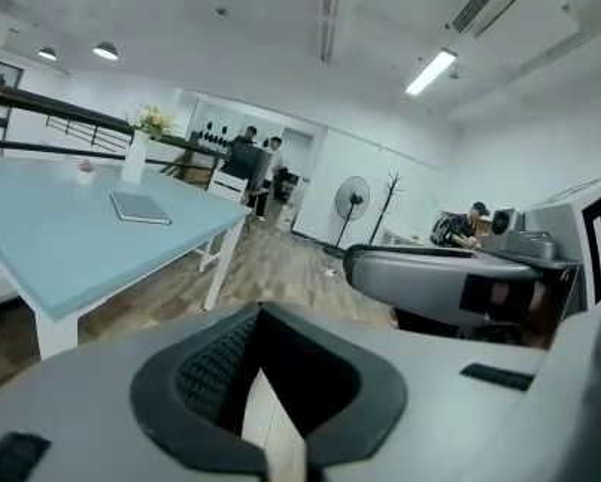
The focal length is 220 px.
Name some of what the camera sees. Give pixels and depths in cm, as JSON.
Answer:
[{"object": "notebook", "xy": [140, 208], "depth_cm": 57.8}]

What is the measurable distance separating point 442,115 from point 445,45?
5.596 ft

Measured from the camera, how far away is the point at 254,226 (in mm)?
3887

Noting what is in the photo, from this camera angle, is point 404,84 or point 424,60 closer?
point 424,60

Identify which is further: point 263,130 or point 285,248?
point 263,130

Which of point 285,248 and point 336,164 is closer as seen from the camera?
point 285,248

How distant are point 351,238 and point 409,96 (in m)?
2.915

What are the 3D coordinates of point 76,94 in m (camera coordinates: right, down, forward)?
(-5.717, -3.552, 3.202)

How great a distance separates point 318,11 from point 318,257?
3.739m

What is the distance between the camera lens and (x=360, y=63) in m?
3.420

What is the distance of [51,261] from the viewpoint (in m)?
0.237

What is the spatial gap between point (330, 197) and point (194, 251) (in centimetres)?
270.0

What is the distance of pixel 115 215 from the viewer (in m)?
0.480

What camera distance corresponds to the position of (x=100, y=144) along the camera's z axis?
3.658 meters

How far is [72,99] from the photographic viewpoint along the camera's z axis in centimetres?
322.3

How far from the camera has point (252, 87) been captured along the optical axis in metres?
3.549

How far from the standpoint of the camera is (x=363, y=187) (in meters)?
3.964

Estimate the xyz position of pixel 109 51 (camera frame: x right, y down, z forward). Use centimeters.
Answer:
(-355.3, -349.8, 231.2)
